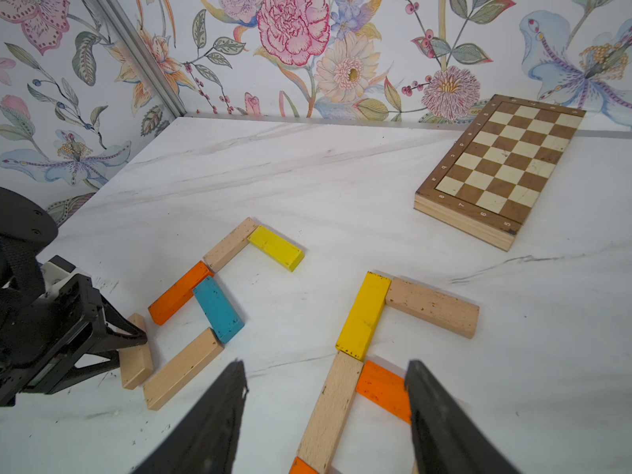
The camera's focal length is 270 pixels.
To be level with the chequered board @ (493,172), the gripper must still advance 28 cm.
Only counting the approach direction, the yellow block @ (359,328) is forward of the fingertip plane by 15 cm.
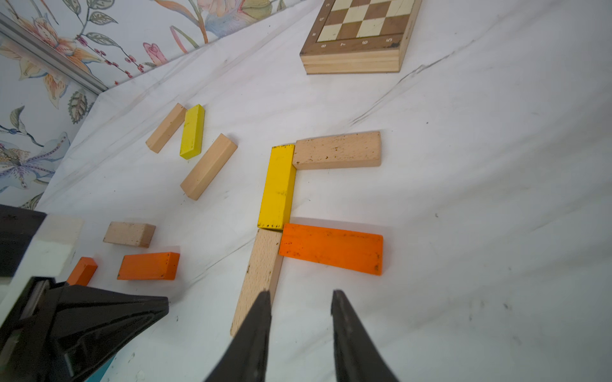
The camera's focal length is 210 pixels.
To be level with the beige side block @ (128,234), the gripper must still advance 17 cm.
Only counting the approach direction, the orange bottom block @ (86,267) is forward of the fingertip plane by 16 cm.
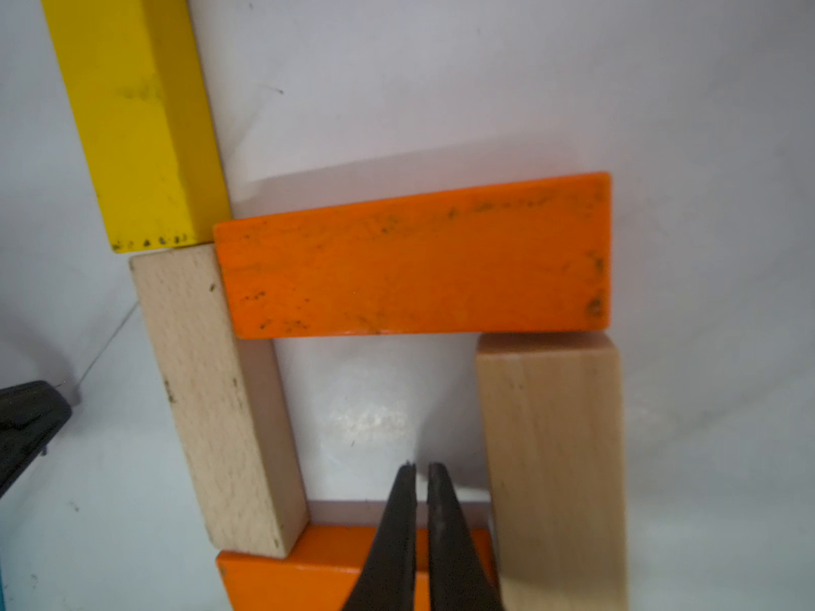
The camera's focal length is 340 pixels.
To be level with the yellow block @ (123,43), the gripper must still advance 3 cm.
